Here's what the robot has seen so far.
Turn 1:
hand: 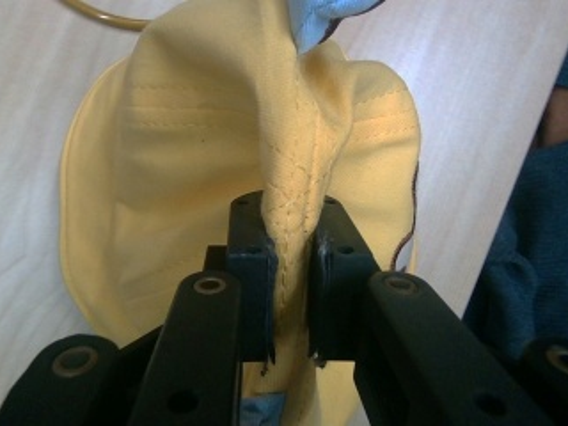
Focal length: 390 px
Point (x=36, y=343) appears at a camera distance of 19.6 cm.
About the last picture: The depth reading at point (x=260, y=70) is 8.8 cm.
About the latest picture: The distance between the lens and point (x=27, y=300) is 19.6 cm.
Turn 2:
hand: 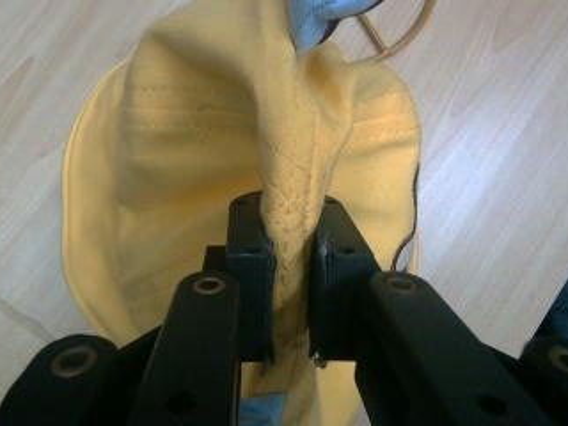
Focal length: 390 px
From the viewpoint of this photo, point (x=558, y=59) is 29.7 cm away.
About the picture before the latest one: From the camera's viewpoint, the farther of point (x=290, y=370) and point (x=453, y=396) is point (x=290, y=370).
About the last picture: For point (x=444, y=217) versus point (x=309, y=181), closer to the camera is point (x=309, y=181).
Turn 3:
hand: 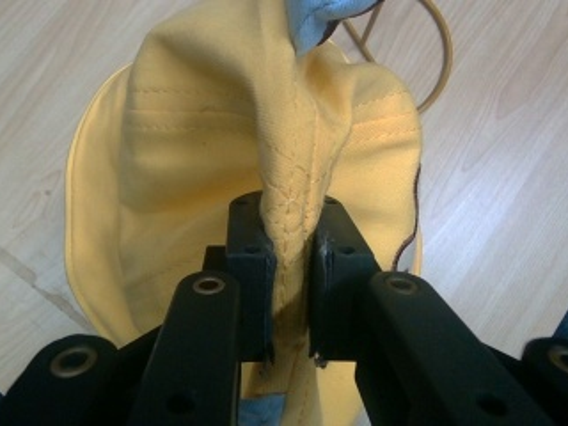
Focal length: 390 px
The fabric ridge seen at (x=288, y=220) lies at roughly 8.8 cm from the camera.
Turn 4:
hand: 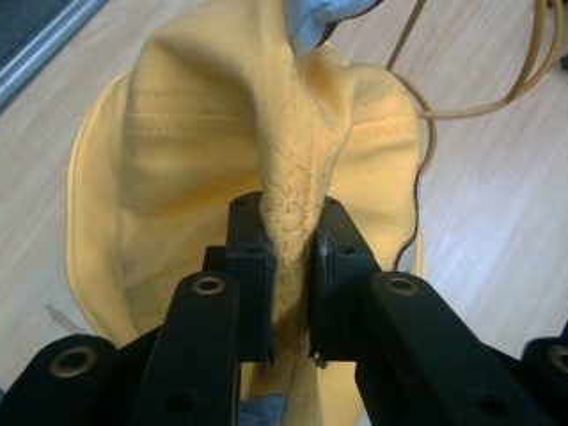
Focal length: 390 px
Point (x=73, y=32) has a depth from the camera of 113.5 cm.
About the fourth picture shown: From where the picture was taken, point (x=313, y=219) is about 9.2 cm away.
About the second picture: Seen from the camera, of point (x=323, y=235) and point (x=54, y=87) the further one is point (x=54, y=87).
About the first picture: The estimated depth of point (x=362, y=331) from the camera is 8.0 cm.
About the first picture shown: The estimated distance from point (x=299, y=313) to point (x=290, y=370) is 1.4 cm.
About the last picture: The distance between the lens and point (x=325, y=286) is 8.2 cm.
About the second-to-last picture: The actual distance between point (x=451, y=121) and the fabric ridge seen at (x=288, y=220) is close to 31.0 cm.
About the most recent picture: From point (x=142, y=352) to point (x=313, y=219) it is 4.7 cm.
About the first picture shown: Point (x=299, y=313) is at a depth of 9.1 cm.
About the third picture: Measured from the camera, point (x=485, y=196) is 34.0 cm away.
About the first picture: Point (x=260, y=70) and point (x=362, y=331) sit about 6.1 cm from each other.
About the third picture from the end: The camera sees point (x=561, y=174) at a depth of 29.0 cm.
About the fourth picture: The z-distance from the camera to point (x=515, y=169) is 41.9 cm.
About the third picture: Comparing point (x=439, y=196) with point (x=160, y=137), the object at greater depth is point (x=439, y=196).
